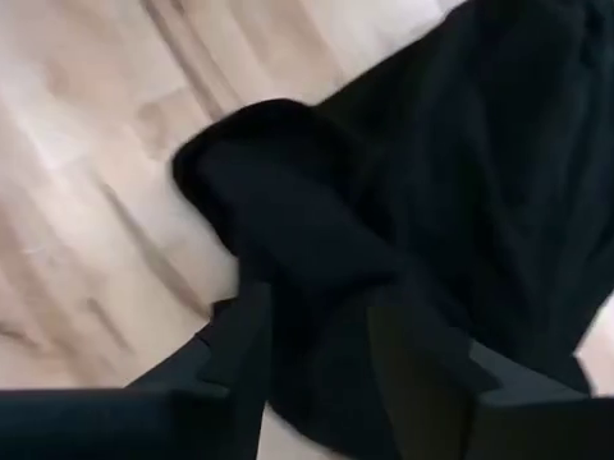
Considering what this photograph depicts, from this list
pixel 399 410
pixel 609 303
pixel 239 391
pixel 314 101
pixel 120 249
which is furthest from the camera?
pixel 609 303

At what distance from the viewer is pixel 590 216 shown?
10.43 inches

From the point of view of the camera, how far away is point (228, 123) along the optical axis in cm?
23.0

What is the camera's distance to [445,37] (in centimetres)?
24.3

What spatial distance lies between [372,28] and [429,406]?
0.833 feet

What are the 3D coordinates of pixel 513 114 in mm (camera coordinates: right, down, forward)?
(116, -65, 239)

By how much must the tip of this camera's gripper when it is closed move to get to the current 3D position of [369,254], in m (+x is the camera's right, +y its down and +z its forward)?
(0.025, -0.007, 0.092)

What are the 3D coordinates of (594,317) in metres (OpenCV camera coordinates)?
(0.188, 0.058, 0.280)

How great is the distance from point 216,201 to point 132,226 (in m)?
0.048

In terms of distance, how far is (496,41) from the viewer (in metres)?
0.243

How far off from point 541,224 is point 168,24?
24.4 centimetres

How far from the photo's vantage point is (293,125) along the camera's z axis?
0.235 m

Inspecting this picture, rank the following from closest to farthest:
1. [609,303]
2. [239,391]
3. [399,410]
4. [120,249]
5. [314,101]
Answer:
[239,391]
[399,410]
[120,249]
[314,101]
[609,303]

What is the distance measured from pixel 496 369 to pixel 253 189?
0.161 metres

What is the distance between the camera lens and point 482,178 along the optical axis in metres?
0.232

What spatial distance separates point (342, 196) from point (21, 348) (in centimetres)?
18.4

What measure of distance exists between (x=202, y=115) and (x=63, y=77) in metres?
0.076

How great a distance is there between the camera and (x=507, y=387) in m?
0.061

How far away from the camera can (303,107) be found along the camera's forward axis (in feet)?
0.778

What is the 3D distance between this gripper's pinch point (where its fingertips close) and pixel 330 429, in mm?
132

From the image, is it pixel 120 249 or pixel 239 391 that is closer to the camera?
pixel 239 391

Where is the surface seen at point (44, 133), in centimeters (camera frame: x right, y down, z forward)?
(-14.0, -5.1, 21.0)

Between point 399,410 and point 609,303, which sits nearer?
point 399,410

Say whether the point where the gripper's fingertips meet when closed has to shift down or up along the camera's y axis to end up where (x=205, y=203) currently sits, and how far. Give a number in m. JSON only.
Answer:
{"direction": "up", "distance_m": 0.034}

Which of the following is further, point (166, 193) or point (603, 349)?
point (603, 349)

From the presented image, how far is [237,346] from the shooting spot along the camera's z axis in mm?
69

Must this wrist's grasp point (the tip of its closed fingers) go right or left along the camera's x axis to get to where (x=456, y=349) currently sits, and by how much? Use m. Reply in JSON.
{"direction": "right", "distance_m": 0.022}
